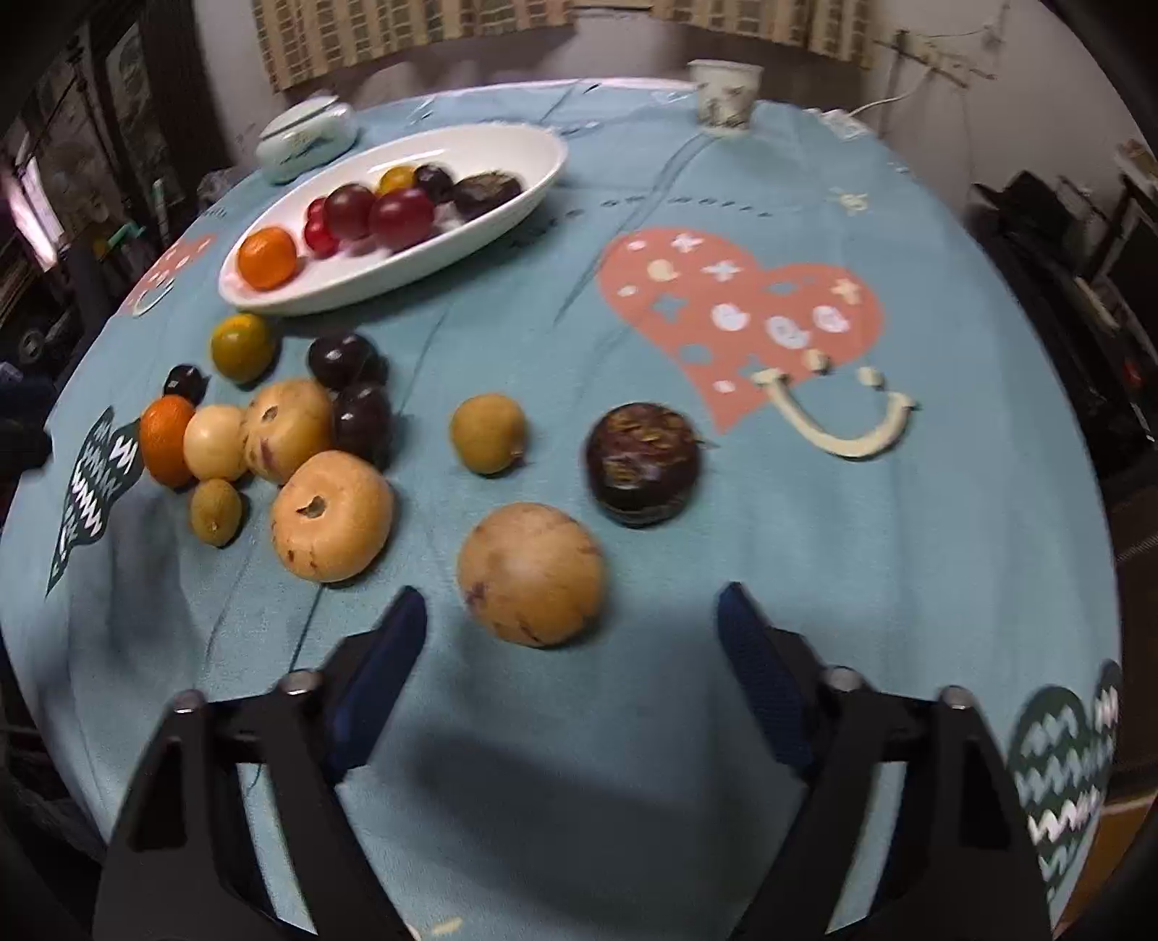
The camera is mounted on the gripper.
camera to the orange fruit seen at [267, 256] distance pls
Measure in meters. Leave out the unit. 0.207
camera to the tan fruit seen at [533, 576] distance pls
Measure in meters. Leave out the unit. 0.108
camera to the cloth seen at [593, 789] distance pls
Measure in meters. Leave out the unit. 0.106
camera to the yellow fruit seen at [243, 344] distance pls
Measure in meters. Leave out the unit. 0.177
